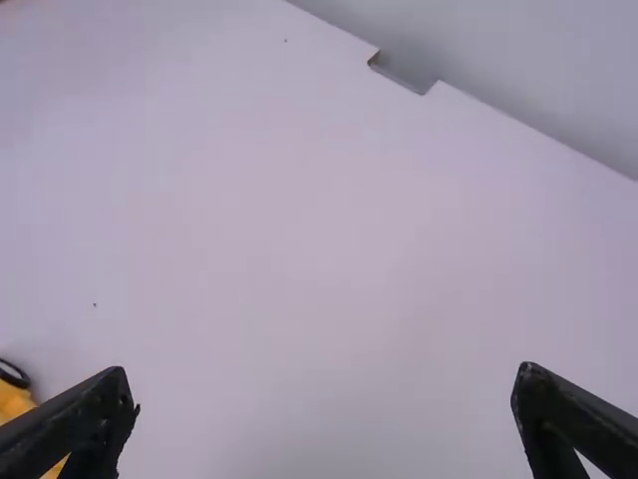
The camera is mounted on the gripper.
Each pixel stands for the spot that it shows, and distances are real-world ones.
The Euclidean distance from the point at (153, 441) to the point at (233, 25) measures 37.0 centimetres.
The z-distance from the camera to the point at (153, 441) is 21.2 centimetres.
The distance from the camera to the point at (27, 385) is 21.4 centimetres.
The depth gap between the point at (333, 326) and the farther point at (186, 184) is 4.4 centimetres.
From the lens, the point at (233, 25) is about 38.8 centimetres away.
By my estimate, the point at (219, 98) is 33.8 centimetres from the camera.
